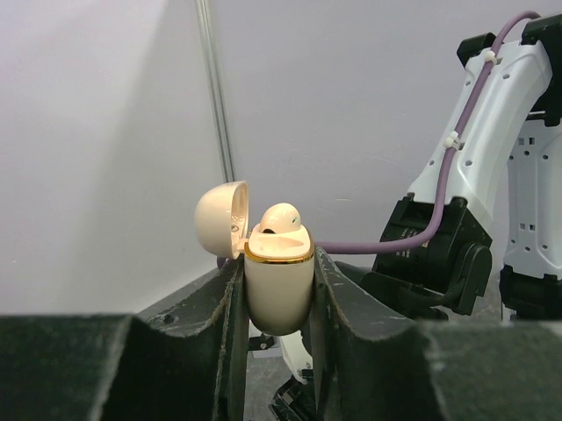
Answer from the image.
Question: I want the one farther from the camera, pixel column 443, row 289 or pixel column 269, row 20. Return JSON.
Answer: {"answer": "pixel column 269, row 20"}

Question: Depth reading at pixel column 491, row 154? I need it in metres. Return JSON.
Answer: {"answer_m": 0.284}

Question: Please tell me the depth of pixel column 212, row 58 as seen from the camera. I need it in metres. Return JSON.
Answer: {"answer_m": 0.979}

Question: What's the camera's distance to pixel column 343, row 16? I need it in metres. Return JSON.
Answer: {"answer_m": 0.777}

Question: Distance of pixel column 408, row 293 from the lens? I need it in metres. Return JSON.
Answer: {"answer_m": 0.252}

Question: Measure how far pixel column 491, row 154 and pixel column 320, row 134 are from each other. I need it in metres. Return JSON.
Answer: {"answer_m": 0.626}

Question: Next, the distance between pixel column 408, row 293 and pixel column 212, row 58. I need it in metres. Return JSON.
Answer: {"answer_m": 0.932}

